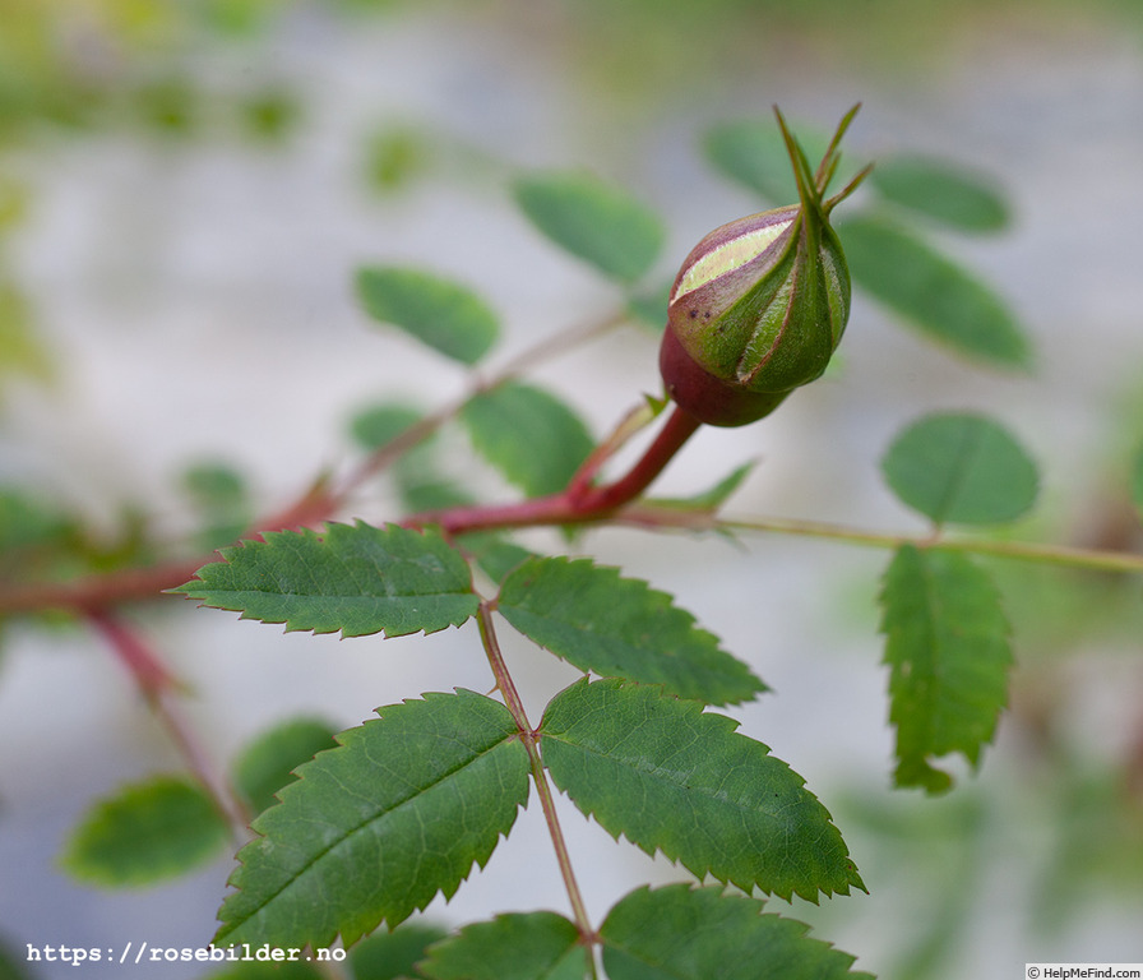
Depth-wise, the green leaflet @ 693,789 or the out-of-focus leaf @ 931,291: which comes first?
green leaflet
